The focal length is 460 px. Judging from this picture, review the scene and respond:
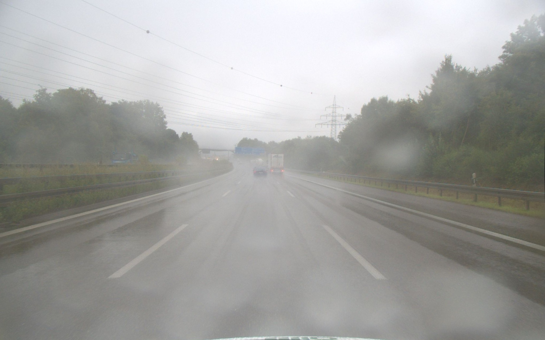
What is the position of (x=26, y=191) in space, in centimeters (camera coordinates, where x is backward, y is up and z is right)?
(-1328, -66, -725)

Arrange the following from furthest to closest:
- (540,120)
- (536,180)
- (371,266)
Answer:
1. (540,120)
2. (536,180)
3. (371,266)

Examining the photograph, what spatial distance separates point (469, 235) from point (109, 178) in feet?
54.1

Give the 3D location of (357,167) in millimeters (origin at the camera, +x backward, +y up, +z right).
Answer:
(-65500, -98, 11545)

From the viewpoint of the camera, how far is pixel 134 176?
25622 mm

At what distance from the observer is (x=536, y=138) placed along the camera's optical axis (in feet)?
89.6

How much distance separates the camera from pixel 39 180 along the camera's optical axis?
14.2m

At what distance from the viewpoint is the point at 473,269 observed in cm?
689

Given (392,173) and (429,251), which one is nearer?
(429,251)

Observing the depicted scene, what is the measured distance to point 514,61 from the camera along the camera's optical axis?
43459mm

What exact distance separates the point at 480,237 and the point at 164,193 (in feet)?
54.6

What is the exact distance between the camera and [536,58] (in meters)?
44.1

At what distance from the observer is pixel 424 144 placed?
3979cm

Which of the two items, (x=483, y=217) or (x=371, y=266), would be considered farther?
(x=483, y=217)

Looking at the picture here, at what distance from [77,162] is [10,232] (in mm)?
13353

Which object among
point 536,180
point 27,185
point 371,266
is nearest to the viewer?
point 371,266

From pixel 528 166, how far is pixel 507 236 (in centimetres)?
1616

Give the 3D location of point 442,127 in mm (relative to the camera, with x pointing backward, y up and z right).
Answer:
(-43540, 3641, 15743)

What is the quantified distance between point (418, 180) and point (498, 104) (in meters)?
9.19

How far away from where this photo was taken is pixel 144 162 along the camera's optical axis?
3563 centimetres

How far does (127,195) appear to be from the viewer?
22.7m

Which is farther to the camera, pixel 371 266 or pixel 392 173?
pixel 392 173

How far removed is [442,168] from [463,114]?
6608mm
